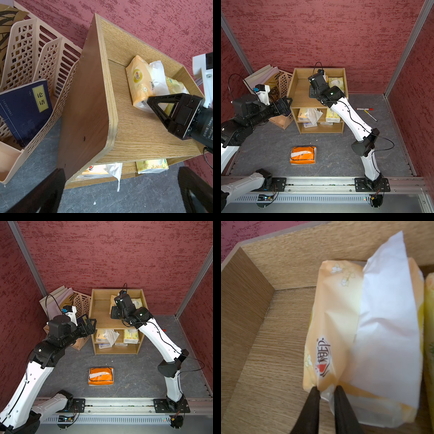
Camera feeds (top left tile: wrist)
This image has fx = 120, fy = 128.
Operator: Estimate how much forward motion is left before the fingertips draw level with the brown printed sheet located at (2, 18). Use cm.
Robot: About 30 cm, forward only.
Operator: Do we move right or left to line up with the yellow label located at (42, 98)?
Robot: Left, I think.
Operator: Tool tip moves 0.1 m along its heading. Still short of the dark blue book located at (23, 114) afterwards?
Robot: yes
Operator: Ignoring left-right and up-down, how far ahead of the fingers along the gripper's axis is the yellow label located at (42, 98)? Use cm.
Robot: 29 cm in the pointing direction.
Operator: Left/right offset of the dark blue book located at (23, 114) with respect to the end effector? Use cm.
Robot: Should be 29 cm to the left.
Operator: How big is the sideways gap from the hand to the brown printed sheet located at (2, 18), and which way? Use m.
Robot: That's 0.30 m to the left.
